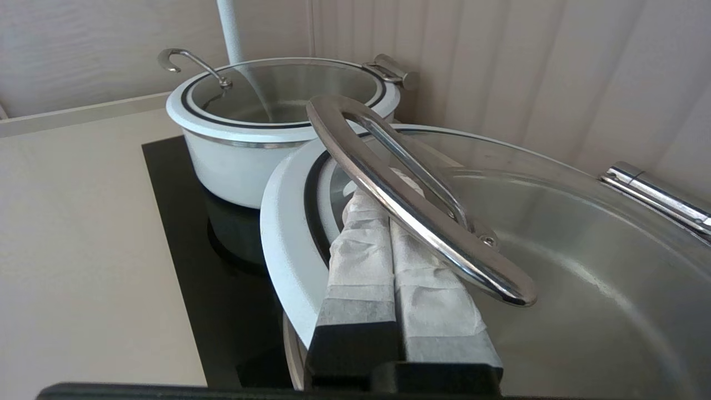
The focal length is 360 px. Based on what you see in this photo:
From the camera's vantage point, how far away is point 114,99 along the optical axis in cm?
78.9

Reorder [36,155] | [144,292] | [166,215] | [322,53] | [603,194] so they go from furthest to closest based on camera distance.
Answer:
[322,53], [36,155], [166,215], [144,292], [603,194]

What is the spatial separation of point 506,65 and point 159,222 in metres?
0.510

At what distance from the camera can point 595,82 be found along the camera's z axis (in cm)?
37.6

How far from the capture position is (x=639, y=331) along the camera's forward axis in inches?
12.07

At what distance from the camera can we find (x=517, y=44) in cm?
44.0

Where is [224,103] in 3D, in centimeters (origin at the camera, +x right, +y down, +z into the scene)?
(-21.1, -15.3, 56.3)

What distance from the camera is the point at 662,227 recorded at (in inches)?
12.16

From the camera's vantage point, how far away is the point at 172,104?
1.581 ft

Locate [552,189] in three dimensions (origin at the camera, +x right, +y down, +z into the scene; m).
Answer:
(0.194, -0.011, 0.355)

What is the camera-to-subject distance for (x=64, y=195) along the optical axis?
1.765 feet

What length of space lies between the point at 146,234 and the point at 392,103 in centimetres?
37.8

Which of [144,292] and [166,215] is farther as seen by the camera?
[166,215]

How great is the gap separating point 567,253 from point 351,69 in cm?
45.2

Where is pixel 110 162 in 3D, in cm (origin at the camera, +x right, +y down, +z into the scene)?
(-43.1, -6.6, 61.5)

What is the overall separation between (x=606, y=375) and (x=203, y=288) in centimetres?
39.5

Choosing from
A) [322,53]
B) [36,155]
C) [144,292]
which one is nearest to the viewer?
[144,292]

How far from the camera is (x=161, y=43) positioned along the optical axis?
778mm

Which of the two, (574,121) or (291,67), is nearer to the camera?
(574,121)

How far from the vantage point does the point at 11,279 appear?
1.334 feet

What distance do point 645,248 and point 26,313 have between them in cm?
61.0

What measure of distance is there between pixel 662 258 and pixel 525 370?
0.150 m

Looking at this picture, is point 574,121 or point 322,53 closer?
point 574,121
